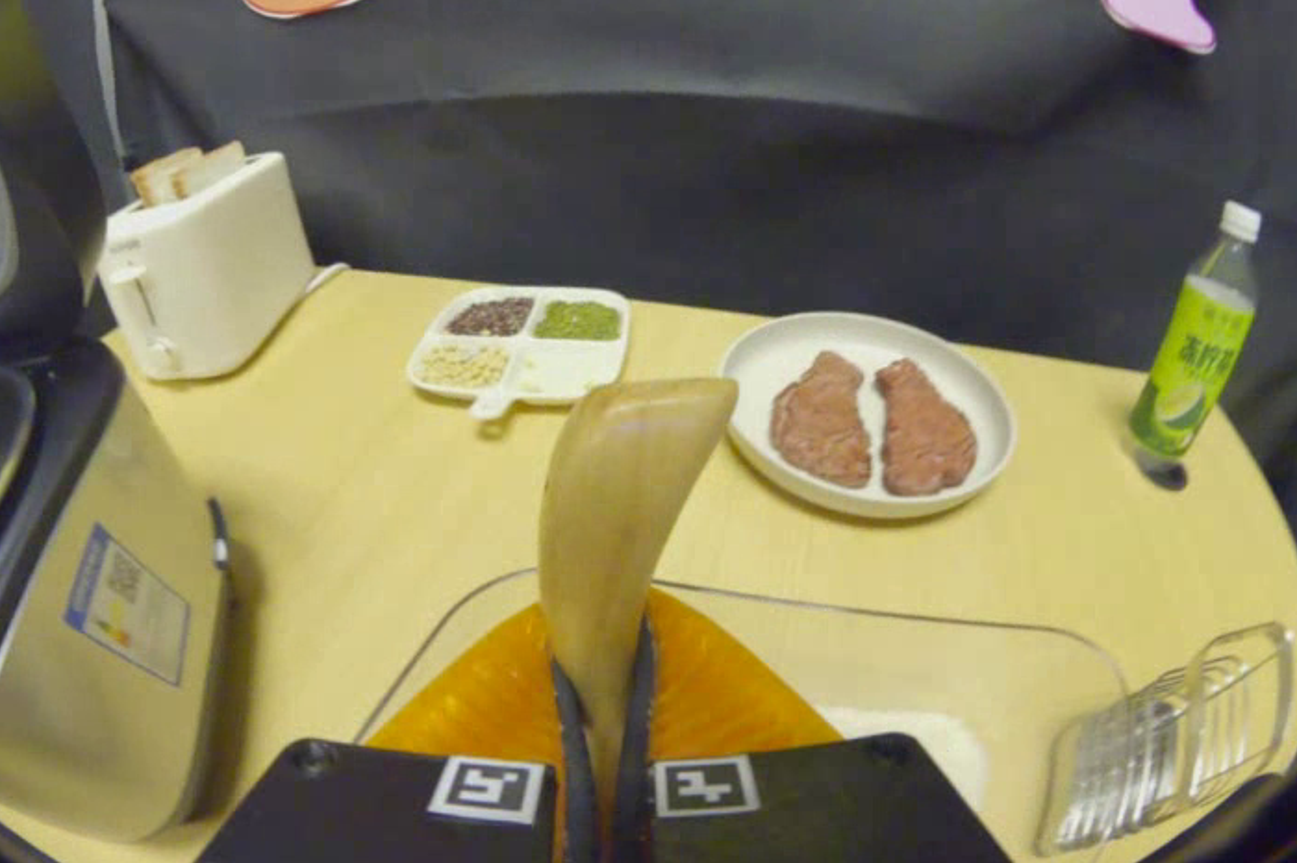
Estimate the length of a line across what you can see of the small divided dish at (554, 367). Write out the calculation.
True size ≈ 16.8 cm
Opposite edges: (412, 353), (625, 353)
Size in pixels = 625 - 412 = 213 px
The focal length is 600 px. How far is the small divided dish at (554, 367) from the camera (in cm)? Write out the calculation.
Depth = focal length × true size / size in pixels = 600 × 16.8 / 213 = 47.3 cm
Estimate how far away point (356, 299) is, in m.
0.571
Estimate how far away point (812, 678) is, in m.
0.221
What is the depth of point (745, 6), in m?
0.462
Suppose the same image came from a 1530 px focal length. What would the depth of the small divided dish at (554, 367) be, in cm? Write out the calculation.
Depth = focal length × true size / size in pixels = 1530 × 16.8 / 213 = 120.7 cm
